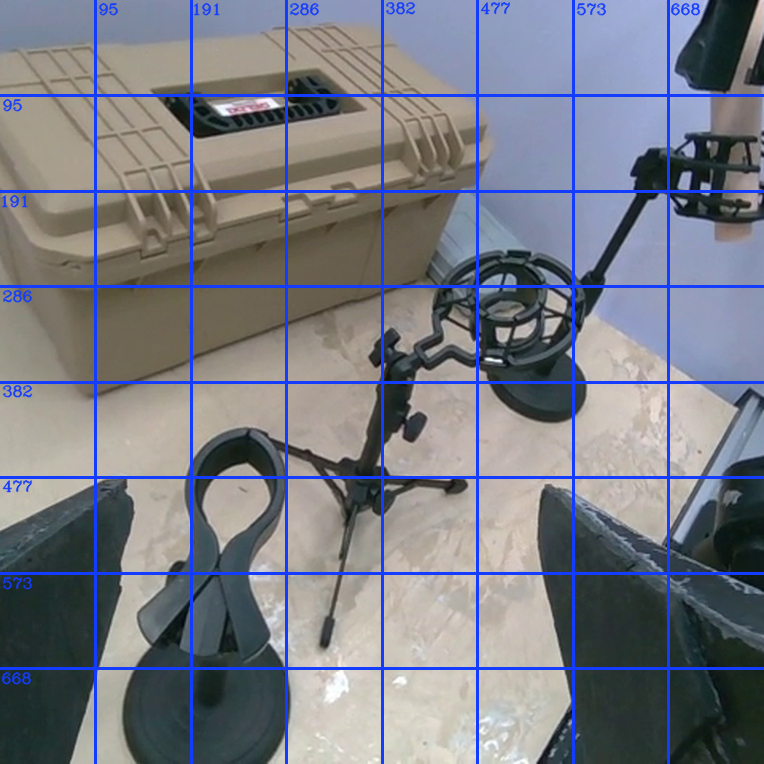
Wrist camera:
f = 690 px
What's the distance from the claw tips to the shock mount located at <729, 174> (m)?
0.444 m

